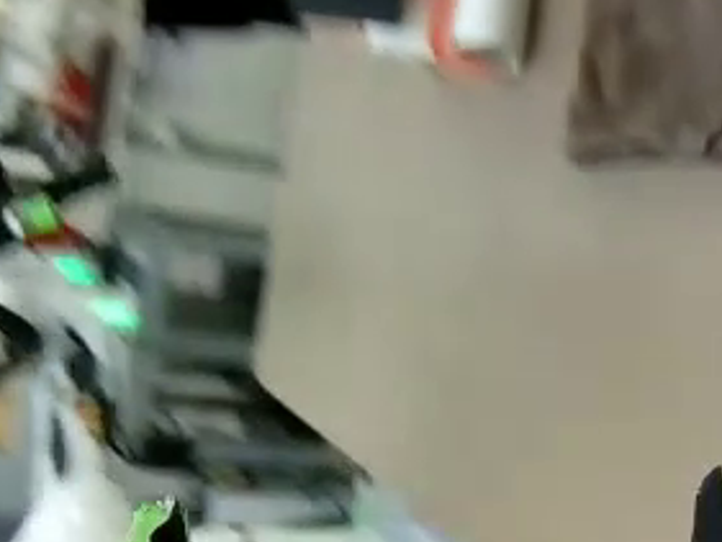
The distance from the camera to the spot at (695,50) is fifty centimetres.
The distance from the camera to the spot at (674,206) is fifty-two centimetres.
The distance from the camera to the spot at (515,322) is sixty-five centimetres.
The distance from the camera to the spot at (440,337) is seventy-four centimetres.
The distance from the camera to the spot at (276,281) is one hundred eight centimetres.
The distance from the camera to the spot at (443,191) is seventy-six centimetres.
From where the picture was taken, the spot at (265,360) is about one hundred eight centimetres away.
